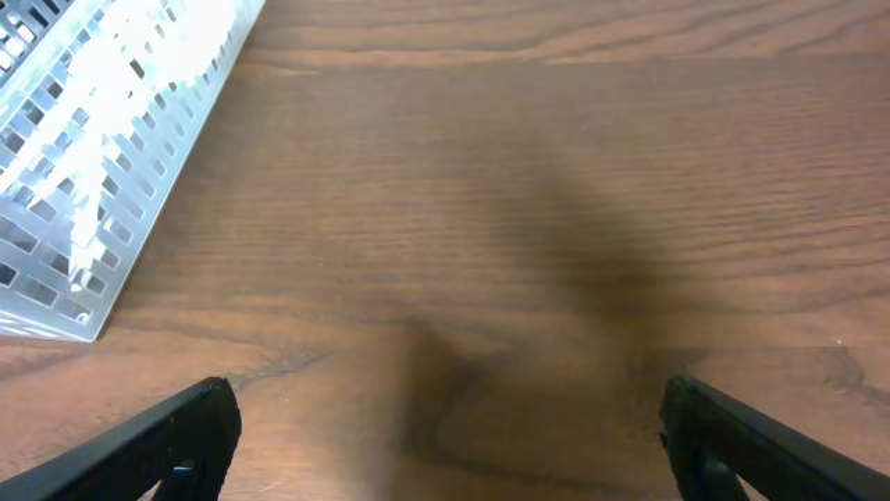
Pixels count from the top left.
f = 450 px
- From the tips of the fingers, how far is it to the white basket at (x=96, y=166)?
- 19.3 cm
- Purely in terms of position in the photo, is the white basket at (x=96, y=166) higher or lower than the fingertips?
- higher
